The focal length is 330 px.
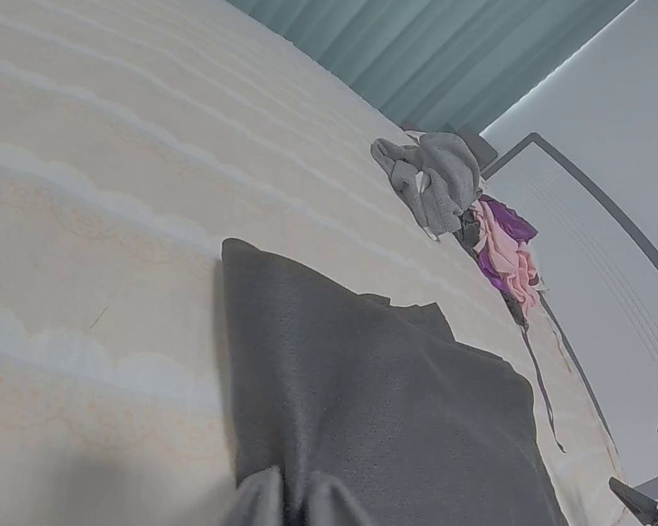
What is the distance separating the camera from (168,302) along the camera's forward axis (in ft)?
0.39

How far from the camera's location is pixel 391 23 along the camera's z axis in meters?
1.33

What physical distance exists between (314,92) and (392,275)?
1.569ft

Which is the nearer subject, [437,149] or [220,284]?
[220,284]

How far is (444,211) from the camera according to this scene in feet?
1.48

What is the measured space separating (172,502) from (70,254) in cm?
9.3

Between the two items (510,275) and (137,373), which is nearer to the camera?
(137,373)

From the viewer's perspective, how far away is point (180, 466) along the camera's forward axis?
0.269ft

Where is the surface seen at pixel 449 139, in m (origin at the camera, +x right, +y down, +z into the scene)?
(0.199, -0.207, 0.527)

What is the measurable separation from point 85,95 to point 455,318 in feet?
1.20

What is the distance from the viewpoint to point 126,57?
22.2 cm

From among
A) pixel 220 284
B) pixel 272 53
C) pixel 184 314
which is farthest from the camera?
pixel 272 53

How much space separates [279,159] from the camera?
277 mm

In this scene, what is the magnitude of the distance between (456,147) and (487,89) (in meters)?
1.43

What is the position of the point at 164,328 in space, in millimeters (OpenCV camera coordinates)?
(-60, 23, 110)

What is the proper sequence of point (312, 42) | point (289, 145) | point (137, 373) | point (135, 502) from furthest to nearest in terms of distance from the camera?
point (312, 42)
point (289, 145)
point (137, 373)
point (135, 502)

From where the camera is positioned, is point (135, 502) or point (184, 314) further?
point (184, 314)

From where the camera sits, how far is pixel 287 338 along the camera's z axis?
12.3 centimetres

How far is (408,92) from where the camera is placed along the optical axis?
1.58 metres

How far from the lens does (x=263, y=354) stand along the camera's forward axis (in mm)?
115

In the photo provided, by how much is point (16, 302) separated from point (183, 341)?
60 millimetres

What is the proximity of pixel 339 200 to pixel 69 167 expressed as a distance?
224mm

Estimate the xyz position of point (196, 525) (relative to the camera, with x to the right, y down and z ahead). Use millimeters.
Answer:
(-38, 76, 73)
